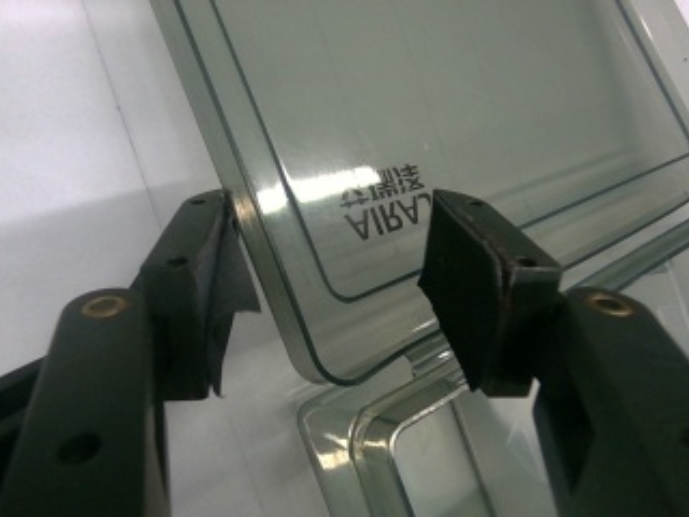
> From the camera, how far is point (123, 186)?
Approx. 10.1 cm.
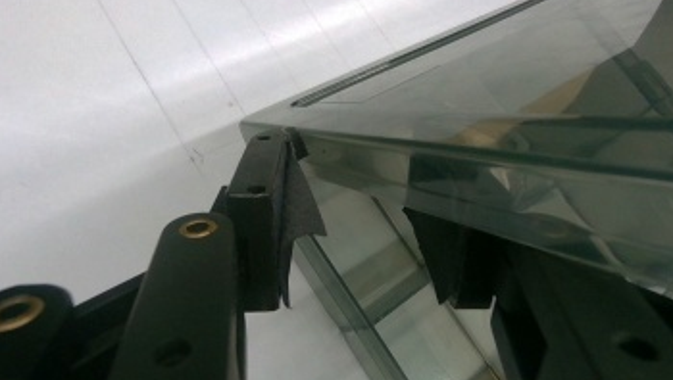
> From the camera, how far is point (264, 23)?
Approx. 20.8 cm.
